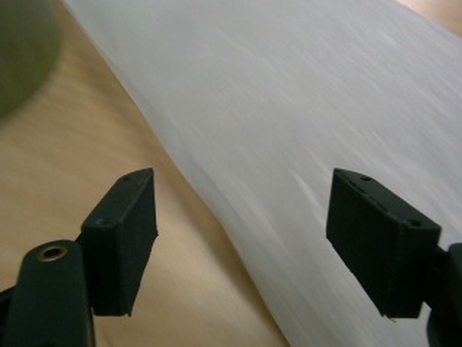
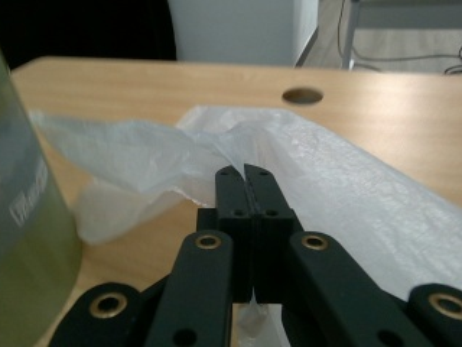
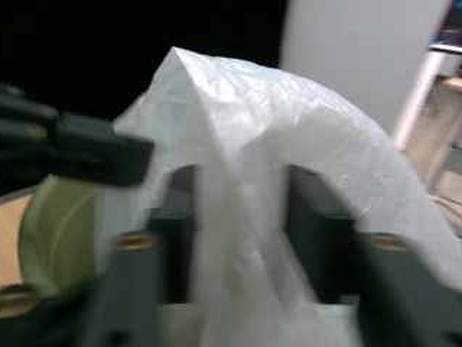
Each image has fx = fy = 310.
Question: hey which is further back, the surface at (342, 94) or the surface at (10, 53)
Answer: The surface at (342, 94).

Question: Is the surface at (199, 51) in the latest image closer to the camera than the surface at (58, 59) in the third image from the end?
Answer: No.

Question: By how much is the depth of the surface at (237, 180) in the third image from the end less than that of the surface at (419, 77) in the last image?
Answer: 57.2 inches.

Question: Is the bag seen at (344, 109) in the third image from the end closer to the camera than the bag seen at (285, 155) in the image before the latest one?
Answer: Yes.

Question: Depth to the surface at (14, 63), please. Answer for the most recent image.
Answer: 38.2 inches.

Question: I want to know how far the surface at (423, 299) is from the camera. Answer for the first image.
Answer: 2.9 inches.

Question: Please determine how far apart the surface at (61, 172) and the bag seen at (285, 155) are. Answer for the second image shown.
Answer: 8.9 inches.

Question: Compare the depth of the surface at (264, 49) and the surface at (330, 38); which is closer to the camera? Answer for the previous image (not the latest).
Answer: The surface at (264, 49).

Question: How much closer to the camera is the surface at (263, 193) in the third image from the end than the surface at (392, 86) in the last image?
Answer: 58.3 inches.

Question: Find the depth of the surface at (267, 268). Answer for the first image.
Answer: 5.3 inches.

